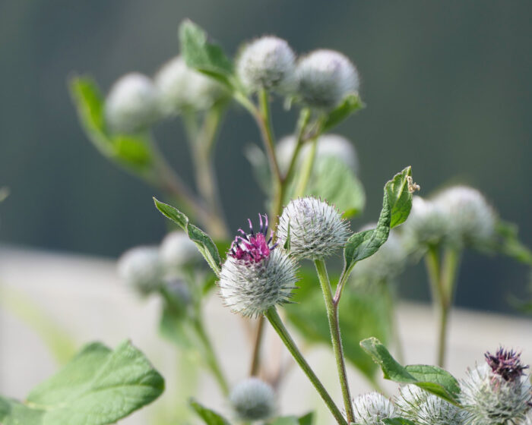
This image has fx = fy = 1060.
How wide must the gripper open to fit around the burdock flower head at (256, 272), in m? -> 0.022
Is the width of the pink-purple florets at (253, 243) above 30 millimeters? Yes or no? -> no
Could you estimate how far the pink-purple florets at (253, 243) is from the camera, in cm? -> 30.9
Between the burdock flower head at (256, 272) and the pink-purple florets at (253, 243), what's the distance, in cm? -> 0.9
